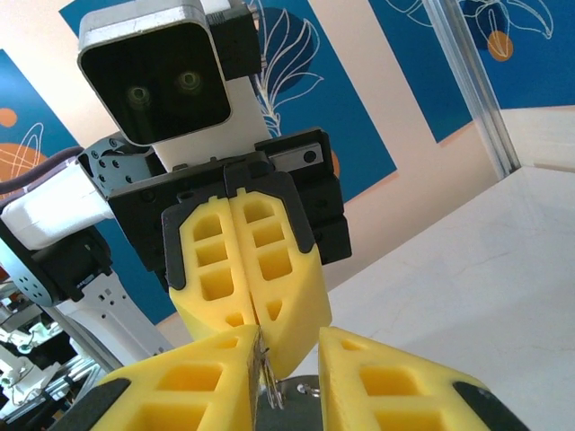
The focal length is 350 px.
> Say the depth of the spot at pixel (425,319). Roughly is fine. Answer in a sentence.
The spot at pixel (425,319) sits 22 inches from the camera.
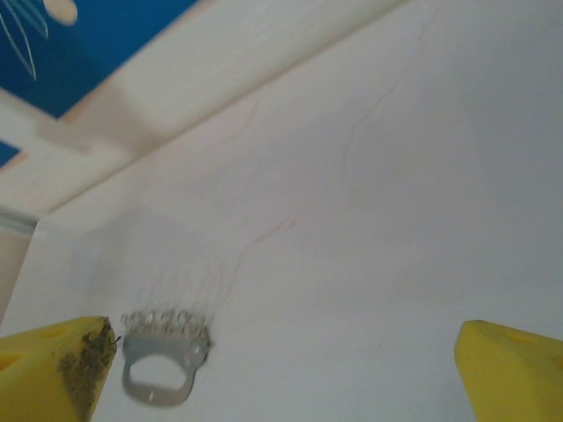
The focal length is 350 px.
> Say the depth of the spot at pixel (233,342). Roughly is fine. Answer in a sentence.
The spot at pixel (233,342) sits 13 inches from the camera.
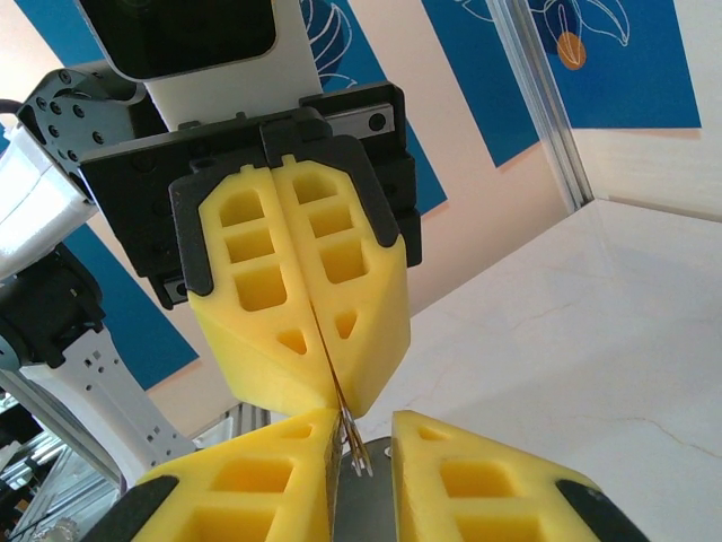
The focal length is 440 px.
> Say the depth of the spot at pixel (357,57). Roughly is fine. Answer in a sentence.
The spot at pixel (357,57) sits 28 inches from the camera.
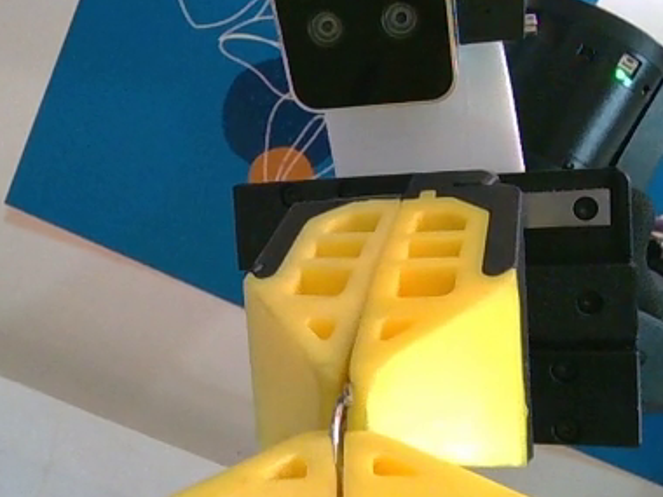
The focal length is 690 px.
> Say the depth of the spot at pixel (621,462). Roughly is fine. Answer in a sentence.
The spot at pixel (621,462) sits 29 inches from the camera.
